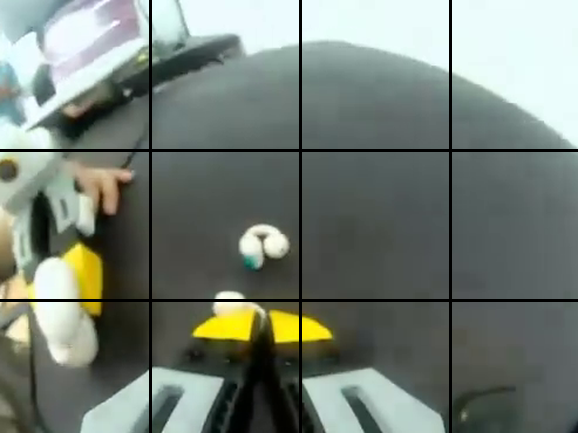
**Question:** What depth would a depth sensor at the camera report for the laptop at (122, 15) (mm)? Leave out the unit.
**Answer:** 335

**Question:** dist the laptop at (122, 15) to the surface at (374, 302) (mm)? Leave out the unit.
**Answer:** 704

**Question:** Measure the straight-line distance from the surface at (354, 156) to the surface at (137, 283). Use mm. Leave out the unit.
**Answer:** 192

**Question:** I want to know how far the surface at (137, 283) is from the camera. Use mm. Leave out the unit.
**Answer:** 142

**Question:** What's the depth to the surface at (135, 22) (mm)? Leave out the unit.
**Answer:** 355

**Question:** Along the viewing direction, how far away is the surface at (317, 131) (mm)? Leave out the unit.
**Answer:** 229

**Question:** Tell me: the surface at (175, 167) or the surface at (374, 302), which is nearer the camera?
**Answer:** surface at (374, 302)

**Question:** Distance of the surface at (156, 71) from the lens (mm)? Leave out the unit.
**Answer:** 874

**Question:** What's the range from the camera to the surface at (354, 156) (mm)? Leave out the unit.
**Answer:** 197

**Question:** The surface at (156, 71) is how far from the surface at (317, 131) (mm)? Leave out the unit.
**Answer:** 1069

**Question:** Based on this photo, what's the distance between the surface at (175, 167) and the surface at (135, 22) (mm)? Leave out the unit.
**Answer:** 479

